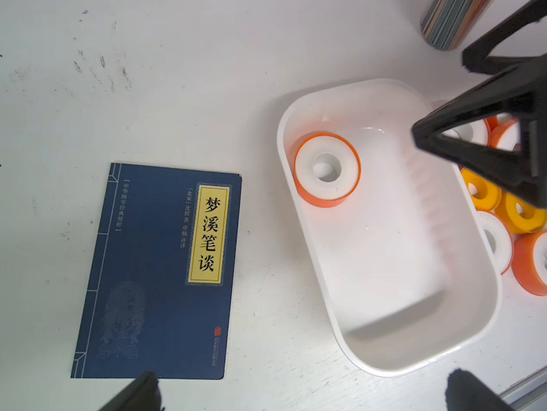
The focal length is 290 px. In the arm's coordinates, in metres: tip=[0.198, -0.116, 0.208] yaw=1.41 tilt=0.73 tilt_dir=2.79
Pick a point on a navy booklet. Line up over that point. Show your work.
Navy booklet: pixel (159, 272)
Going straight down, the gripper lands at: (279, 330)
Offset right in the image ≈ -0.114 m
Offset up in the image ≈ 0.050 m
Image right, in the arm's axes = (cos(yaw), sin(yaw)) = (cos(1.41), sin(1.41)) = (0.160, 0.987)
Image up, in the arm's axes = (-sin(yaw), cos(yaw)) = (-0.987, 0.160)
Move = offset right · image right + offset up · image up = -0.114 · (0.160, 0.987) + 0.050 · (-0.987, 0.160) = (-0.068, -0.105) m
Goal = tip + move = (0.198, -0.116) + (-0.068, -0.105) = (0.130, -0.221) m
Distance to move = √((-0.068)² + (-0.105)²) = 0.125 m
Lined up before the move (within 0.02 m)? 0.125 ≥ 0.02, so no
